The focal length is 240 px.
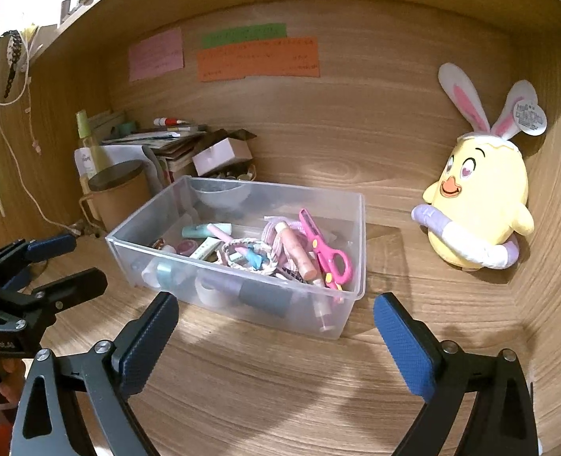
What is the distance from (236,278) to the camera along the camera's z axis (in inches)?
7.33

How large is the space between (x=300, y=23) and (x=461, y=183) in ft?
1.019

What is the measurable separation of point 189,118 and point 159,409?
1.469ft

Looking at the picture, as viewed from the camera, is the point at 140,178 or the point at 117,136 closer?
the point at 140,178

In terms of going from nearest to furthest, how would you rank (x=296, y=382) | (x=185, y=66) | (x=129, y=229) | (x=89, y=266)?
(x=296, y=382)
(x=129, y=229)
(x=89, y=266)
(x=185, y=66)

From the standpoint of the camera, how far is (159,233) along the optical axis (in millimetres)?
302

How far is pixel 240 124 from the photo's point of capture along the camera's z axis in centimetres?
38.8

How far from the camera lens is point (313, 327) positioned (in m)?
0.202

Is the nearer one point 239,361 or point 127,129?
point 239,361

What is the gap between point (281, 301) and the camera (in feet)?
0.620

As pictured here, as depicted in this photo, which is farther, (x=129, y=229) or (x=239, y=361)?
(x=129, y=229)

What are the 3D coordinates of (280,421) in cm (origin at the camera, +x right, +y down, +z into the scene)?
(0.1, 15.0, 14.5)

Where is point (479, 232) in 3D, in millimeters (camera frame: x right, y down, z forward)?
(217, 4, 201)

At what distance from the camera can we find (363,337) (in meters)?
0.207

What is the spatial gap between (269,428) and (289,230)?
0.203 meters

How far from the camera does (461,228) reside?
211mm

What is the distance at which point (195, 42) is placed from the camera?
316 millimetres

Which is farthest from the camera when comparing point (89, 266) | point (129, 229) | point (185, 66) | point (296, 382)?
point (185, 66)

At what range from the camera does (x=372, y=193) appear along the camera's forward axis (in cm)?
38.9

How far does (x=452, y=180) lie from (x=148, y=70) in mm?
553

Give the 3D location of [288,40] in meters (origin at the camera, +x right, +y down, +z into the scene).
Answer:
(0.014, -0.281, 0.288)

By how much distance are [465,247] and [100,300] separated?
43.1 cm

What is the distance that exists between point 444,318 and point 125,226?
0.372 m
